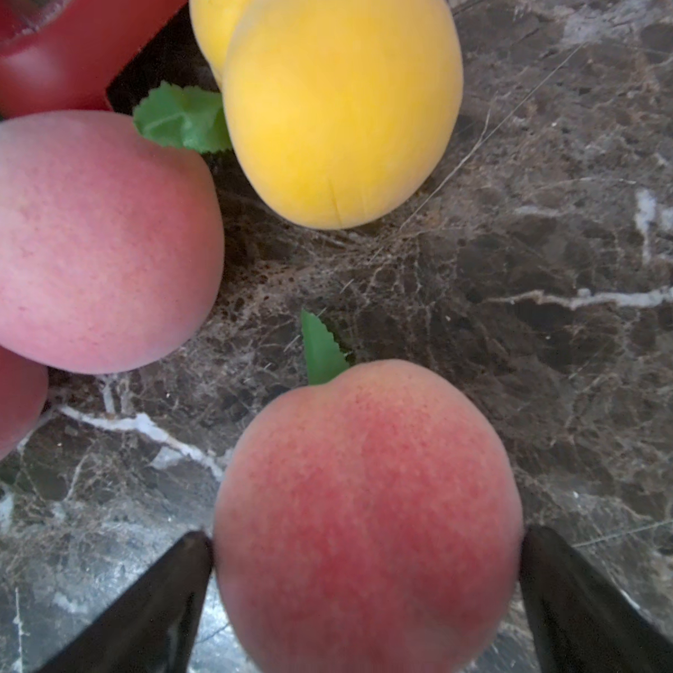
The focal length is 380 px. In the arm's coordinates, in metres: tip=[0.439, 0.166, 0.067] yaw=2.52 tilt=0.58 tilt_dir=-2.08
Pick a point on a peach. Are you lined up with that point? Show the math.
Peach: pixel (368, 522)
Going straight down, the gripper lands at: (370, 548)
Offset right in the picture ~ 0.001 m
Offset up in the picture ~ 0.012 m
Picture right, in the arm's axes = (cos(yaw), sin(yaw)) = (cos(2.52), sin(2.52)) = (-0.813, 0.582)
Picture up, in the arm's axes = (-sin(yaw), cos(yaw)) = (-0.582, -0.813)
Move = offset right * picture right + offset up * picture up = 0.001 * (-0.813, 0.582) + 0.012 * (-0.582, -0.813) = (-0.008, -0.009) m
Target = tip + move = (0.439, 0.166) + (-0.008, -0.009) = (0.431, 0.157) m
Distance to move = sqrt((-0.008)**2 + (-0.009)**2) = 0.012 m
Lined up (within 0.02 m)? 0.012 < 0.02, so yes
